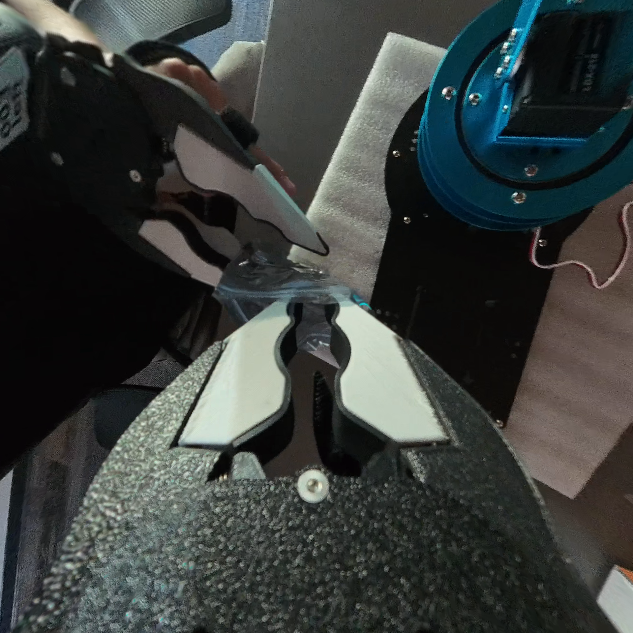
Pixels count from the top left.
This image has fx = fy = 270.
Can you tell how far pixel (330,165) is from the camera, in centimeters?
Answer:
24.4 cm, roughly.
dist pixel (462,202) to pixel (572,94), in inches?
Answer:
The distance is about 2.3 in.
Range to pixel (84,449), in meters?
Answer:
Looks like 1.215 m.
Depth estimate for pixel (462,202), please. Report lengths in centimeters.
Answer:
The camera is 16.3 cm from pixel (462,202).
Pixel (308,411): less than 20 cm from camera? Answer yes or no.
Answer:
no
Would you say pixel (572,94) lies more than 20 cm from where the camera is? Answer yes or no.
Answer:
no
